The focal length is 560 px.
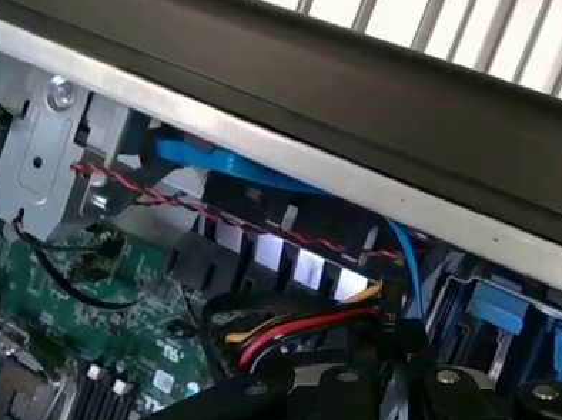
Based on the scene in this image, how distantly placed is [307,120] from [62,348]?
0.304 meters

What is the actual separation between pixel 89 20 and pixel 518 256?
160mm

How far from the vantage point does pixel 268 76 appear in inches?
6.75

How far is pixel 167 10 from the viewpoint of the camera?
0.610ft

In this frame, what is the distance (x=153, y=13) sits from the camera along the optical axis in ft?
0.617

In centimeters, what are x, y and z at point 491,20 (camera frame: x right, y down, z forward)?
(12.1, -10.9, 30.7)

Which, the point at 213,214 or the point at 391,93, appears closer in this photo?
the point at 391,93

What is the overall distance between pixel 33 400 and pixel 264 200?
0.263 metres

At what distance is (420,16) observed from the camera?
1.059 feet

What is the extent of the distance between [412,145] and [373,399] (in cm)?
8.1

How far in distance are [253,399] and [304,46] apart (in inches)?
4.29

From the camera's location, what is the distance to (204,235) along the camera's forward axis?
0.881ft

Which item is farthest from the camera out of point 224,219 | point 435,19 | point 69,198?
point 435,19

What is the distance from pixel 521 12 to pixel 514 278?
0.663 feet

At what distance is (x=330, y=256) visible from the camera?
0.774 ft

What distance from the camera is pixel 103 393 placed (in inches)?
15.08

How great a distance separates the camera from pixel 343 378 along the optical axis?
0.341ft

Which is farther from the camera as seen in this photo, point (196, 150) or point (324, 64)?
point (196, 150)

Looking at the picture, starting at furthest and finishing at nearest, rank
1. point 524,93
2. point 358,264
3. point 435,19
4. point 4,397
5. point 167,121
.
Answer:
point 4,397
point 435,19
point 358,264
point 167,121
point 524,93

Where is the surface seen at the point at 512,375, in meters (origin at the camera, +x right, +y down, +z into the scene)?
(0.082, 0.059, 0.194)

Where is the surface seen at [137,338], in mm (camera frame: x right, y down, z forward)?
(-91, 82, 377)

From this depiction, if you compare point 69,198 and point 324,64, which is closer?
point 324,64

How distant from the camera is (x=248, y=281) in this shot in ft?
0.861
